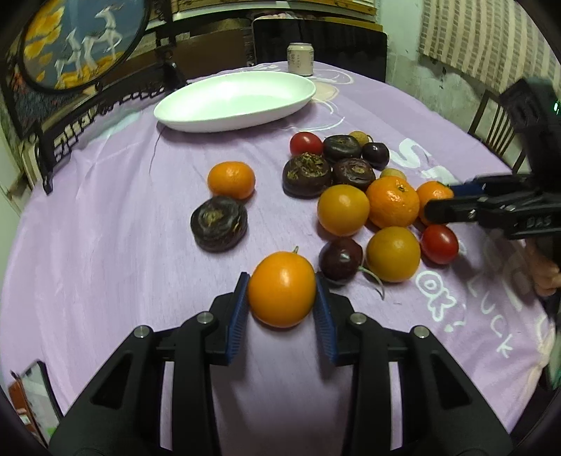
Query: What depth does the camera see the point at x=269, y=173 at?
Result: That's 0.198 metres.
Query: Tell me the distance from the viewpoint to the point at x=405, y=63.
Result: The point at x=405, y=63 sits about 1.036 metres away.
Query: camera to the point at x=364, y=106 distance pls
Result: The depth is 0.310 metres.
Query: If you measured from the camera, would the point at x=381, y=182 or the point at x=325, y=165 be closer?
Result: The point at x=381, y=182, by the look of it.
